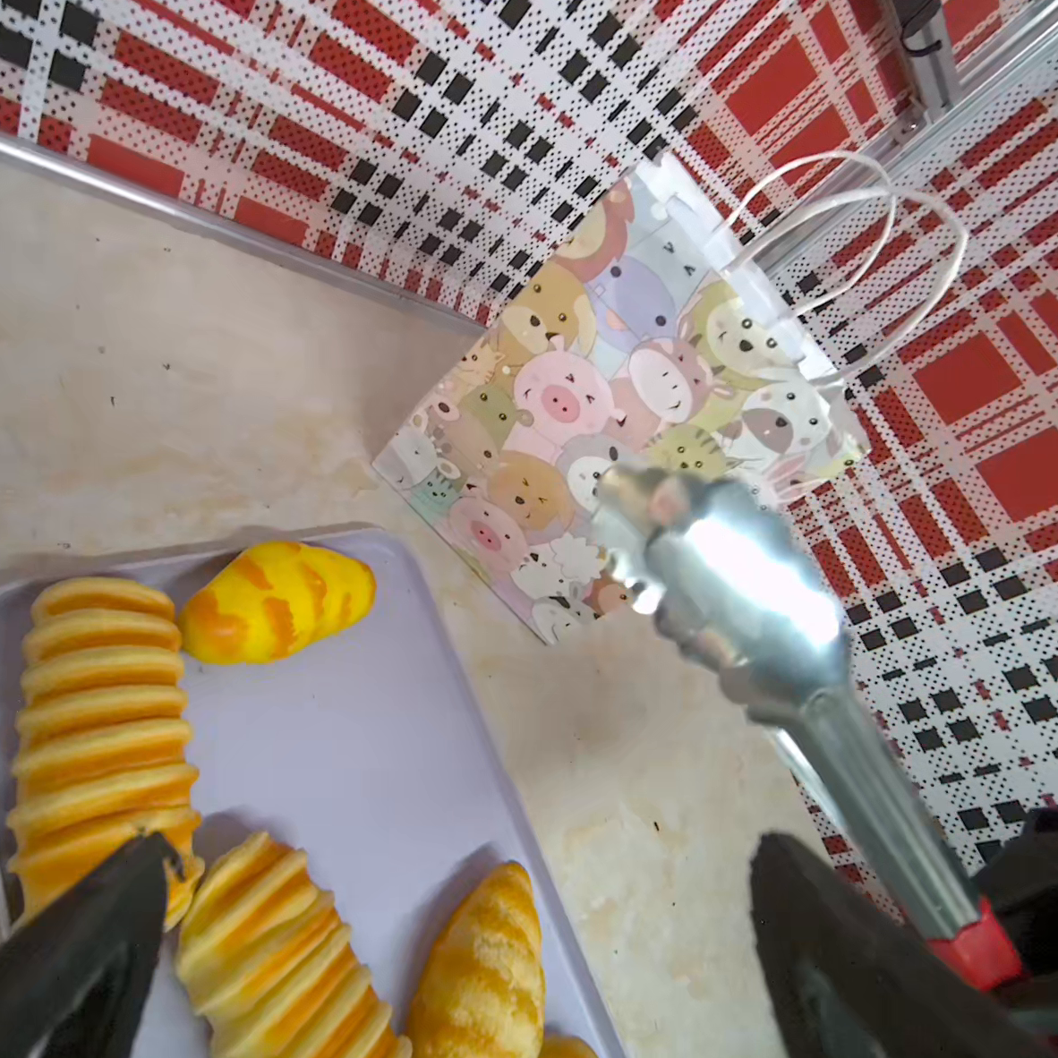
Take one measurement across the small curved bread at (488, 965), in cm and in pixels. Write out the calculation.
Physical size ≈ 6.1 cm
Edges: (425, 965), (541, 965)
Size in the image = 541 - 425 = 116 px
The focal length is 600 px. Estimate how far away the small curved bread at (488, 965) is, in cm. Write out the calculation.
Distance from the camera = focal length * physical size / size in the image = 600 * 6.1 / 116 = 31.6 cm
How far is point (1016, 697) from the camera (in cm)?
61.6
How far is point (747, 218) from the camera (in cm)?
74.5
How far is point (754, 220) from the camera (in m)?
0.748
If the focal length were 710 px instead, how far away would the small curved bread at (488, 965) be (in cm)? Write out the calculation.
Distance from the camera = focal length * physical size / size in the image = 710 * 6.1 / 116 = 37.3 cm
